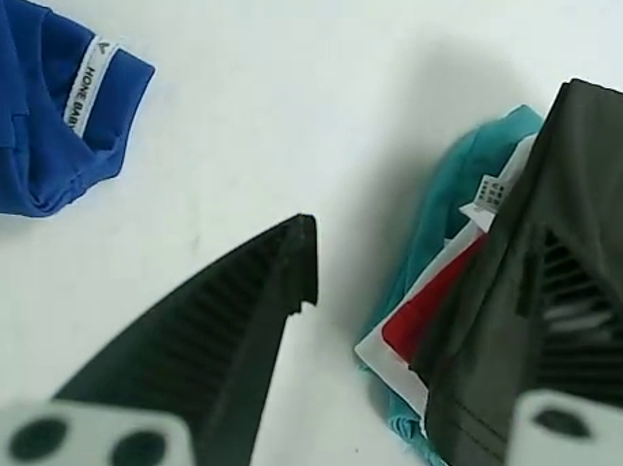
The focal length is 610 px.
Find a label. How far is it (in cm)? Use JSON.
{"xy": [99, 53], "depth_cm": 26.0}
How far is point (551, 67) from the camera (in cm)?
34.2
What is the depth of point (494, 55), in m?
0.333
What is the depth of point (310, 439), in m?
0.268
